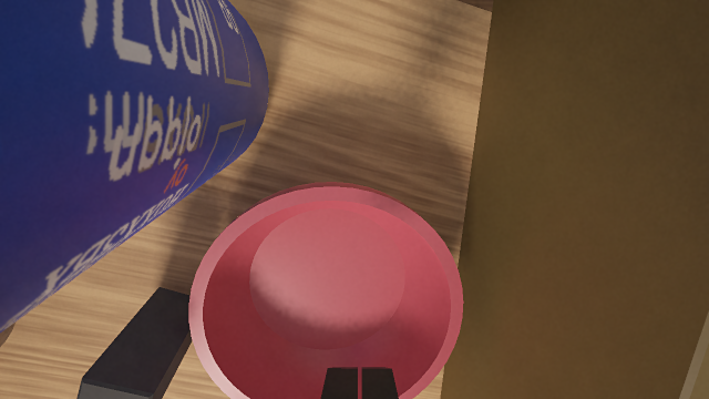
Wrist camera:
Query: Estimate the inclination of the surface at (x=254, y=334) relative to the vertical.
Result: Around 39°
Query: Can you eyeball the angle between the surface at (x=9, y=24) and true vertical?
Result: Around 0°
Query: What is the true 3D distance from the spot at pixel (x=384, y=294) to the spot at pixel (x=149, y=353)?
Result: Around 8.5 centimetres
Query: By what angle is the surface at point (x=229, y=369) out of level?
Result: Around 87°
